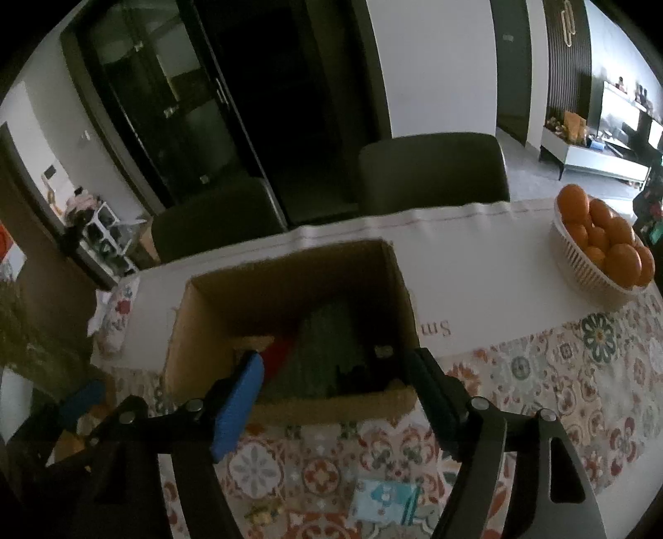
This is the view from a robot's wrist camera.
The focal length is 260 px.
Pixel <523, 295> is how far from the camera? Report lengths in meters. Around 0.321 meters.
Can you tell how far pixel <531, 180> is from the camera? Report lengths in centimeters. Around 155.1 centimeters.
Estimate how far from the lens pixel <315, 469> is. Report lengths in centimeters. Around 25.4 centimeters.
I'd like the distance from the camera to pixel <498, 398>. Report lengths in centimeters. Around 25.2 centimeters.
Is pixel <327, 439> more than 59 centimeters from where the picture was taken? No.
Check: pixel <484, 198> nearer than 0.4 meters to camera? No.
